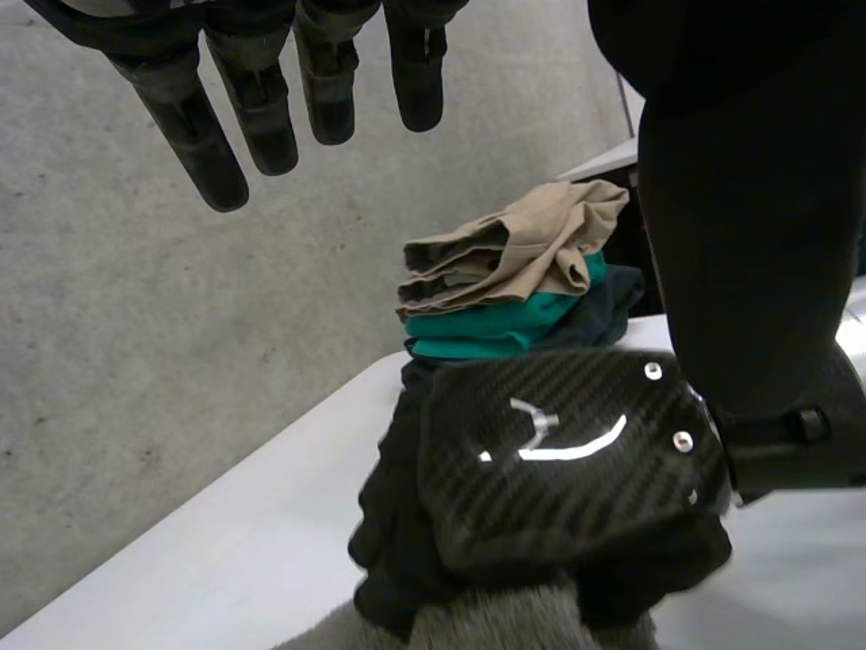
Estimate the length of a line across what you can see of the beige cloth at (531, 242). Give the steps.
True size ~ 23.2 cm
Opposite edges: (406, 261), (610, 231)
Size in the image = sqrt((610 - 406)**2 + (261 - 231)**2) = 206 px
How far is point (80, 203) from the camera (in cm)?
59.7
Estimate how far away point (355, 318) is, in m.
0.926
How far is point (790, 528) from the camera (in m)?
0.307
